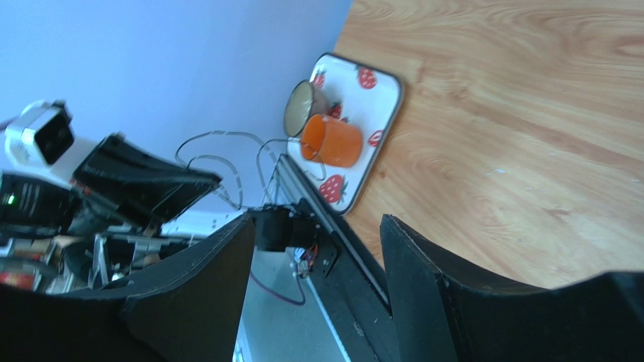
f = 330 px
The orange cup near (332, 137) width, in meters? No need to be exact. Number only. 0.08
Guess how far the orange cup near (332, 137) is from the lens. Answer in meters. No need to be exact. Number only. 0.56
How long would the orange cup near (332, 137) be if I held it up to a ruler, in meters? No need to be exact. Number only. 0.12
